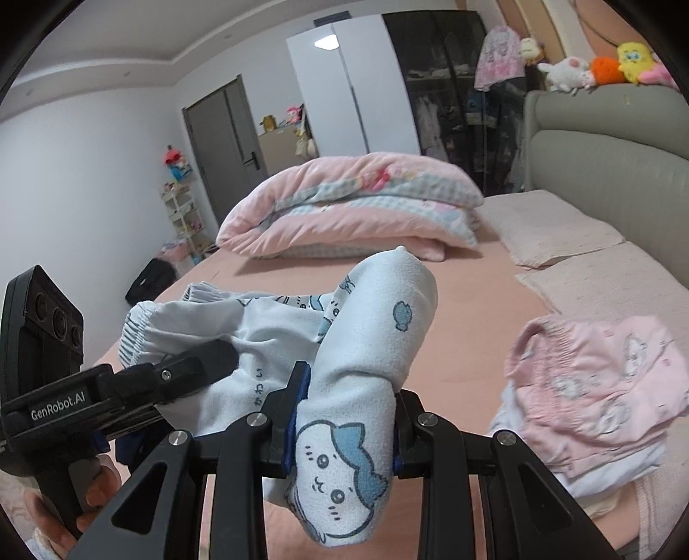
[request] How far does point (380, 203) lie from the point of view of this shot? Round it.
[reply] 77 cm
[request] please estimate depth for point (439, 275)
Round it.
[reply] 70 cm
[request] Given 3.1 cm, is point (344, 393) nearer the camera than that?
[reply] No
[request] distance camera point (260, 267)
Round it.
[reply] 107 cm
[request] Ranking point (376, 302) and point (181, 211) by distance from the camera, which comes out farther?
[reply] Point (181, 211)
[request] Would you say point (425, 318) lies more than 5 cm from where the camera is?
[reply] Yes
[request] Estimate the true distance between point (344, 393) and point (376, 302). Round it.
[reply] 4 cm
